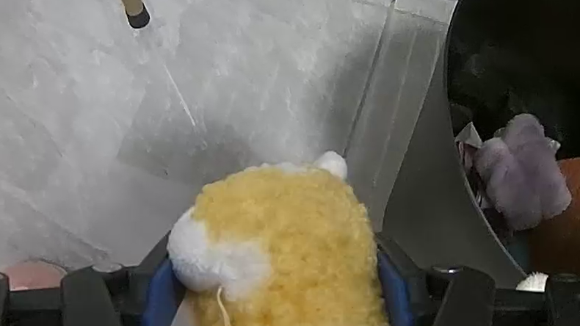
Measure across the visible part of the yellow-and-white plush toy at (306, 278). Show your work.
Real span ≈ 4.4 cm
Opposite edges: (189, 294), (376, 269)
Span in the image = √((376 - 189)² + (294 - 269)²) = 189 px
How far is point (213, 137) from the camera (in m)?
0.509
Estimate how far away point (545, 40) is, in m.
0.338
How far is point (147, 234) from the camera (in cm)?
47.3
